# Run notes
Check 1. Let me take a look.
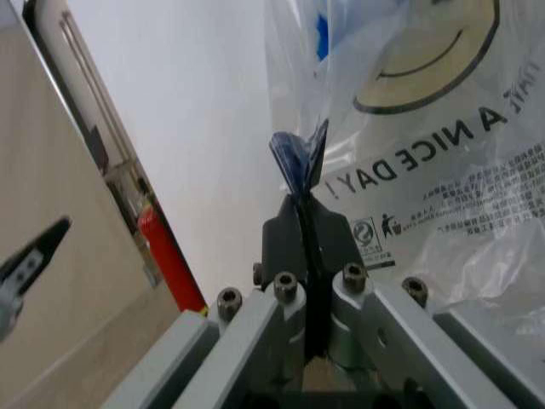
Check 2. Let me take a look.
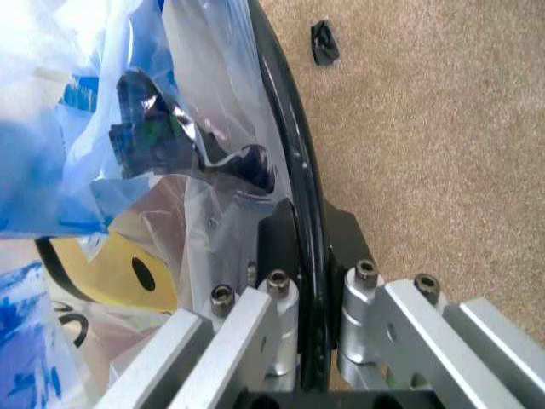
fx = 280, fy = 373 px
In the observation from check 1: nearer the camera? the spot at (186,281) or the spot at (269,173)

spot at (269,173)

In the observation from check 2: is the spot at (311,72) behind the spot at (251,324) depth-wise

Yes

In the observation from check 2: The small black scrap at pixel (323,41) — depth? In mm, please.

404

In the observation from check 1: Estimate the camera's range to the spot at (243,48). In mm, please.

550

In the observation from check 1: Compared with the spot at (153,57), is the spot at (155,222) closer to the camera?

No

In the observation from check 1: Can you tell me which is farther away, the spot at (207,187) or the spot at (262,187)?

spot at (207,187)

